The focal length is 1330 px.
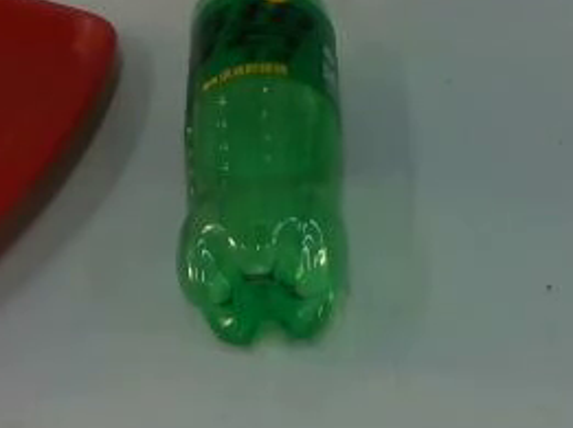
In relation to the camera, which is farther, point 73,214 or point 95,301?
point 73,214

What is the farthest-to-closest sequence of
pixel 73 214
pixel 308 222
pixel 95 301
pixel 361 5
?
pixel 361 5, pixel 73 214, pixel 95 301, pixel 308 222

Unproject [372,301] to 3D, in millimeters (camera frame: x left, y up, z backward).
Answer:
(-33, -34, -528)

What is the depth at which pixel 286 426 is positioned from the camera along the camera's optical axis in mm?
485

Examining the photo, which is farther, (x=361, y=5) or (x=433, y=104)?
(x=361, y=5)

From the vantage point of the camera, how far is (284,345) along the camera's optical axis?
1.687 ft

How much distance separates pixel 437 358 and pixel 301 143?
97mm

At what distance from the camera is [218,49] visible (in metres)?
0.565

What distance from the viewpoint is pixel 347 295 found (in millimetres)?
531

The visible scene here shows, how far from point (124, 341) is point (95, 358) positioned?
1.3 cm

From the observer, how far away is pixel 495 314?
51.7 cm

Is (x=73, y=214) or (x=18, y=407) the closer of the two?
(x=18, y=407)

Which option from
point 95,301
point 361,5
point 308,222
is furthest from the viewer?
point 361,5

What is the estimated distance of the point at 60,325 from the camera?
0.532 meters

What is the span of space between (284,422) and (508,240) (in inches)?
5.07

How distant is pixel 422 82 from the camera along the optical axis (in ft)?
2.060

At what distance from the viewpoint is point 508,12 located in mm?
663

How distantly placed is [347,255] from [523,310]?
0.252ft

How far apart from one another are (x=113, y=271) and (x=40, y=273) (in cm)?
2.9

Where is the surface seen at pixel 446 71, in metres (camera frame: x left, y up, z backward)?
(-0.075, 0.066, -0.632)

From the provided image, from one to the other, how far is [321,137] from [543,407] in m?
0.137

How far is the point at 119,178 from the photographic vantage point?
0.593 metres

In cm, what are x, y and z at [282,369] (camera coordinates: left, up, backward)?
(0.2, -5.9, -50.5)
